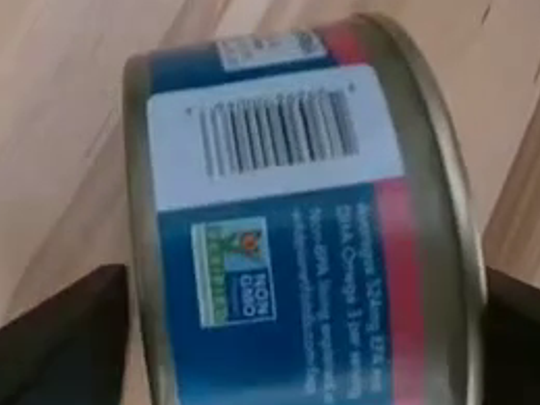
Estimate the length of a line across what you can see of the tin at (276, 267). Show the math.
Real span: about 4.6 cm
Opposite edges: (135, 290), (475, 236)
Span in pixels = sqrt((475 - 135)^2 + (290 - 236)^2) = 344 px
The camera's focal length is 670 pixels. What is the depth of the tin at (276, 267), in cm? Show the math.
Depth = focal length * real span / span in pixels = 670 * 4.6 / 344 = 9.0 cm
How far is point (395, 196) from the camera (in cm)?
8.8
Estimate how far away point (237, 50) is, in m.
0.105
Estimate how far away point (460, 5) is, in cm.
18.9
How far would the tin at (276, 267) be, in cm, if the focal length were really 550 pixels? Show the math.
Depth = focal length * real span / span in pixels = 550 * 4.6 / 344 = 7.4 cm
